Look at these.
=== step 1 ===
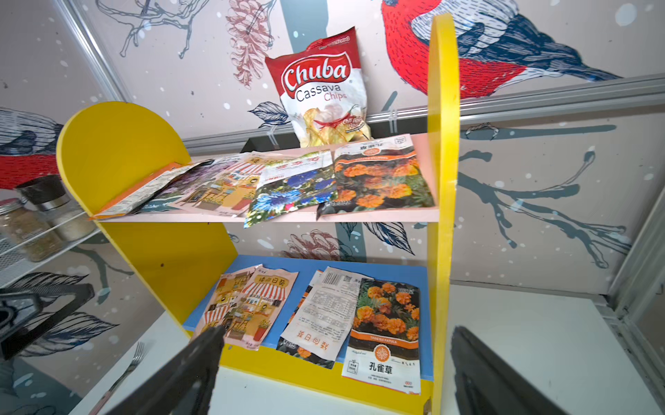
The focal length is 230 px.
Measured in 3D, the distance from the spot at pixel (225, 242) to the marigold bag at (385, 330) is 0.439 m.
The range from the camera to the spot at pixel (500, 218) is 0.556 m.
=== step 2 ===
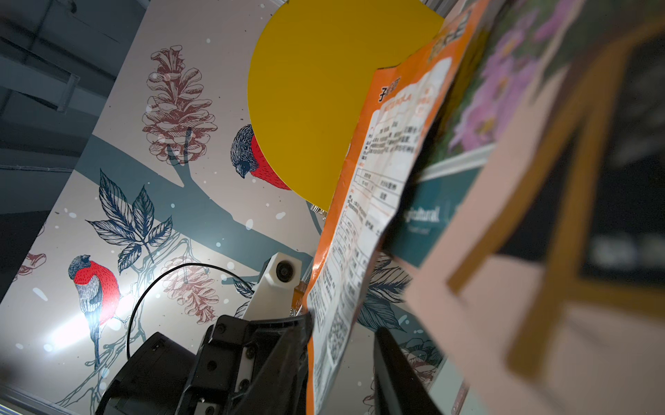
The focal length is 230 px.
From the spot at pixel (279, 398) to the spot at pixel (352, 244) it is 0.065 m.
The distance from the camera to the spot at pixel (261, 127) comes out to 0.205 m.
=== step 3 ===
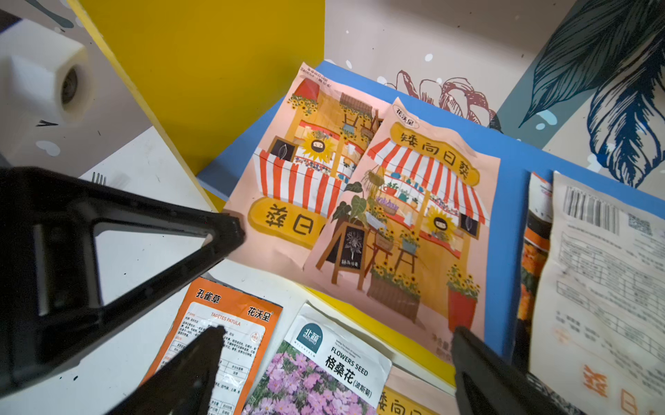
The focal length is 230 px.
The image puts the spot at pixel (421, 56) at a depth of 0.365 m.
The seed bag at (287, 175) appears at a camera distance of 0.158 m.
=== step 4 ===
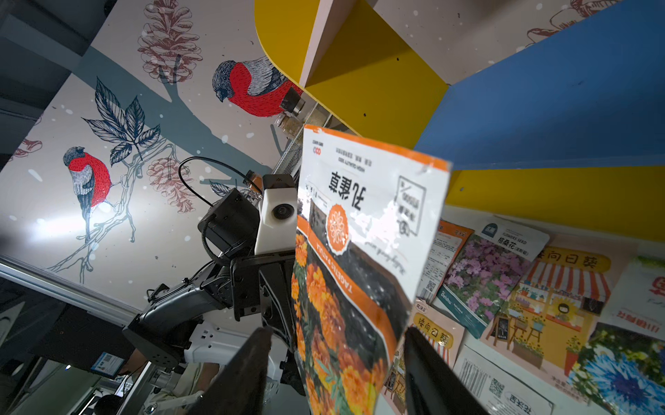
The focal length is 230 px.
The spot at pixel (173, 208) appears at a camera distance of 0.712 m.
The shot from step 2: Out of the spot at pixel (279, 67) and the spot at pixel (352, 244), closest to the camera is the spot at pixel (352, 244).
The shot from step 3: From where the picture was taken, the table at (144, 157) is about 0.369 m away.
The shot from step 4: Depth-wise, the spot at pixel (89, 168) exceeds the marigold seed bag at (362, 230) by 0.556 m.
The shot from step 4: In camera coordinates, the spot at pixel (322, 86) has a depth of 0.444 m.
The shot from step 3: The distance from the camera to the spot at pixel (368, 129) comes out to 0.208 m.
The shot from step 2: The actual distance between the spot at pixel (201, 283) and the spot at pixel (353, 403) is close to 0.479 m.
